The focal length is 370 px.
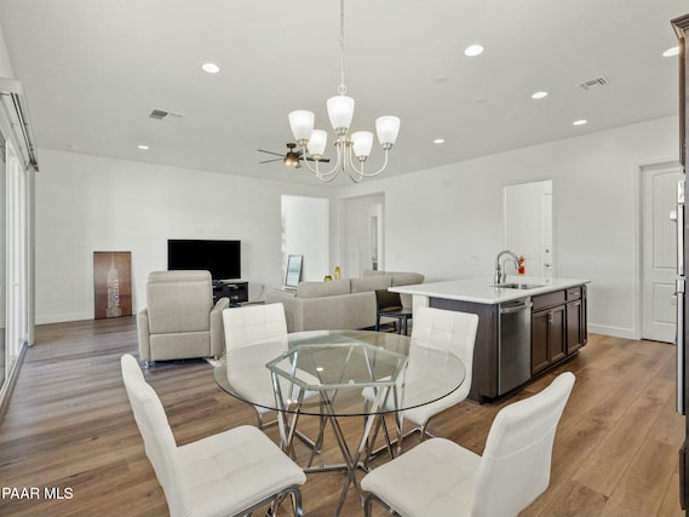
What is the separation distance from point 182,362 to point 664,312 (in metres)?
5.94

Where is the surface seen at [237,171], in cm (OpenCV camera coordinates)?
(-219, -179, 749)

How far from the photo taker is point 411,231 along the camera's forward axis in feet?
25.3

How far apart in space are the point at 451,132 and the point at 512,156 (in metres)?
1.55

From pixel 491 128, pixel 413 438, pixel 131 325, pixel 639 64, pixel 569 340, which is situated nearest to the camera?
pixel 413 438

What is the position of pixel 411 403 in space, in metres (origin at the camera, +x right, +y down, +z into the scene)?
(0.27, 0.60, 1.51)

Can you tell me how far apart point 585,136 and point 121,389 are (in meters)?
6.42

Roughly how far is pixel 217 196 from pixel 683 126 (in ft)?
24.1

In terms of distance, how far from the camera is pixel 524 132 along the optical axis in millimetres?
5069

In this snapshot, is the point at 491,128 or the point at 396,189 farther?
the point at 396,189

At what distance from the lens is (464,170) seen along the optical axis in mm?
6687

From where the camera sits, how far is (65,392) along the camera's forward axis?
10.3 ft

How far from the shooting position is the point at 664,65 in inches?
129

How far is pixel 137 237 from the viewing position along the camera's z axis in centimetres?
671

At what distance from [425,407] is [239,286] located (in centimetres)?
621

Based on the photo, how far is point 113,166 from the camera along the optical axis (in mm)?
6447

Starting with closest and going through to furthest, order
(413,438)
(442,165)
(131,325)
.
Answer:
(413,438)
(131,325)
(442,165)

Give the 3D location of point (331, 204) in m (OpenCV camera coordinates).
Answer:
(-0.35, -1.41, 9.47)

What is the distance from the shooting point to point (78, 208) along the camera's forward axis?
6.17 metres

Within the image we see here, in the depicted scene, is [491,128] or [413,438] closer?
[413,438]

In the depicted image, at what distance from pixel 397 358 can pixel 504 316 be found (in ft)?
4.23

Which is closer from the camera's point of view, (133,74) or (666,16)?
(666,16)

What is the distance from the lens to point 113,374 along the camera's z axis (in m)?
3.61
